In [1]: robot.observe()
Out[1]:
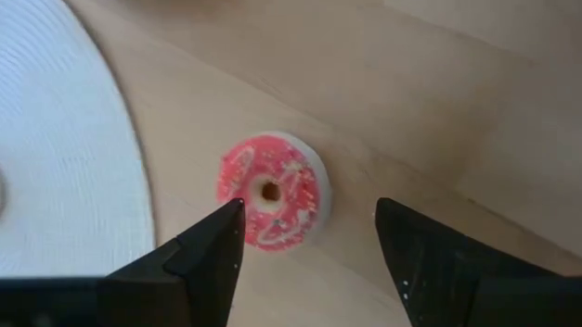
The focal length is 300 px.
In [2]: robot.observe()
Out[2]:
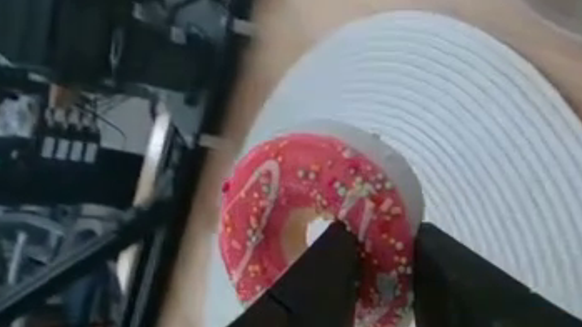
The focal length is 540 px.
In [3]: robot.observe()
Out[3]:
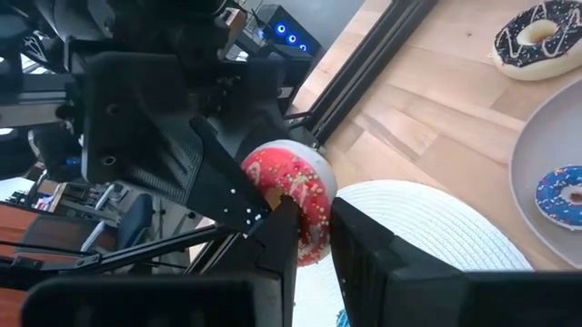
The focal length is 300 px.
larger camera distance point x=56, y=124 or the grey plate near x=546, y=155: the grey plate near x=546, y=155
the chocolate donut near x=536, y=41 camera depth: 27.6cm
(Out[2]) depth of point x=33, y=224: 334.9cm
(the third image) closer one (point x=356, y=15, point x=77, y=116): point x=77, y=116
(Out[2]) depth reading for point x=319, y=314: 6.8cm
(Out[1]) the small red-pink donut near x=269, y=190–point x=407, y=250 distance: 5.8cm
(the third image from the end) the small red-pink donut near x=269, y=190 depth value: 12.4cm
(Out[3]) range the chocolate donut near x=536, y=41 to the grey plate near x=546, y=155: 11.5cm
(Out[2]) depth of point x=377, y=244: 10.2cm
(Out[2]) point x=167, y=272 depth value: 57.1cm
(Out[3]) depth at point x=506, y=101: 30.3cm
